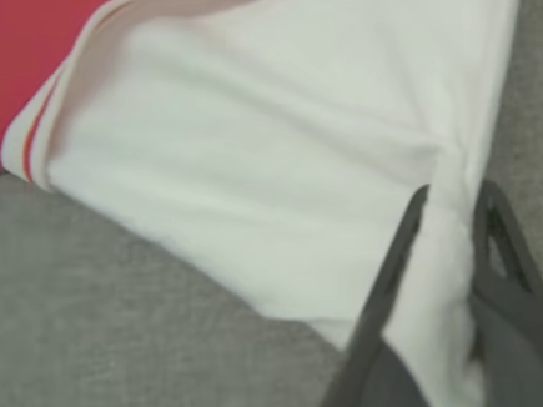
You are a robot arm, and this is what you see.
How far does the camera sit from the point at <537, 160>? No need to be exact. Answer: 0.11 m
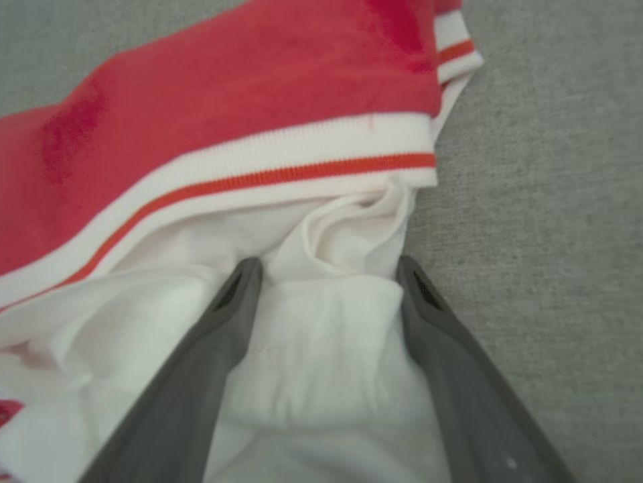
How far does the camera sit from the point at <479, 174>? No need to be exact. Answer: 0.09 m
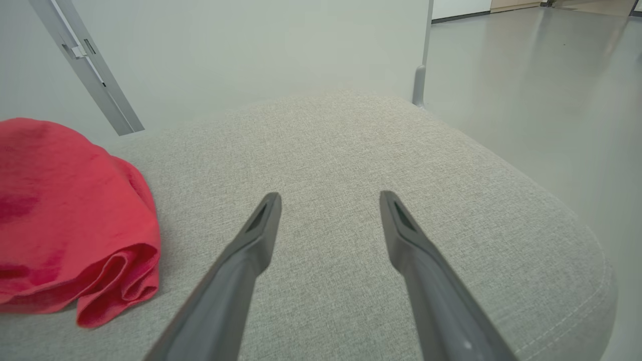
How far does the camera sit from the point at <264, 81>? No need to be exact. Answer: 0.77 m
